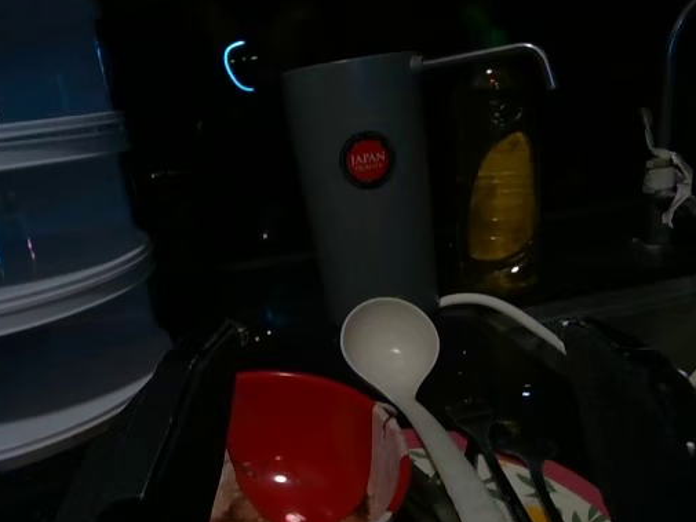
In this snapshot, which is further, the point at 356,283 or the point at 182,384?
the point at 356,283

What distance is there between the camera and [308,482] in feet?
0.917

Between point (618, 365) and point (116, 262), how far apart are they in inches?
14.47

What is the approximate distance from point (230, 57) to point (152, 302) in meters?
0.250

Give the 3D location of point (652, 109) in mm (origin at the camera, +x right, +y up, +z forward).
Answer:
(352, 176, 643)

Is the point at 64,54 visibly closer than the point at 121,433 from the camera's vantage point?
No

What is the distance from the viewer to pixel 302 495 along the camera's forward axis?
275 millimetres

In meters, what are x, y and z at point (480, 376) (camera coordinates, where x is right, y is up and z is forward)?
(0.100, -0.087, 0.424)

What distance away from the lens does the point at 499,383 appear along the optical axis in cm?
41.0

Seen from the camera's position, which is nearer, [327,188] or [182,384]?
[182,384]

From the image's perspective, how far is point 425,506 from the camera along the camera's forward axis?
0.839 ft

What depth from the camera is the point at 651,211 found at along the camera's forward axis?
2.065ft

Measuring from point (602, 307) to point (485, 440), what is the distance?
0.347 m

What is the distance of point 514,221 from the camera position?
59.4 cm

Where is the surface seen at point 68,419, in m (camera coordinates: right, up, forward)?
(-0.196, -0.111, 0.392)

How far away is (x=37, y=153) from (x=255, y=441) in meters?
0.217

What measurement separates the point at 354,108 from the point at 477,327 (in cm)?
22.4

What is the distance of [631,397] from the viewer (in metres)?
0.081

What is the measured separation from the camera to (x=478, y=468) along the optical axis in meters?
0.291

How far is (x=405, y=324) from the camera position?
42.9 cm

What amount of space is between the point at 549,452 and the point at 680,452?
0.831ft

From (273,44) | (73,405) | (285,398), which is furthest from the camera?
(273,44)

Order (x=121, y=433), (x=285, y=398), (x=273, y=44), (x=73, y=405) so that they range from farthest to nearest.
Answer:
(x=273, y=44) → (x=73, y=405) → (x=285, y=398) → (x=121, y=433)
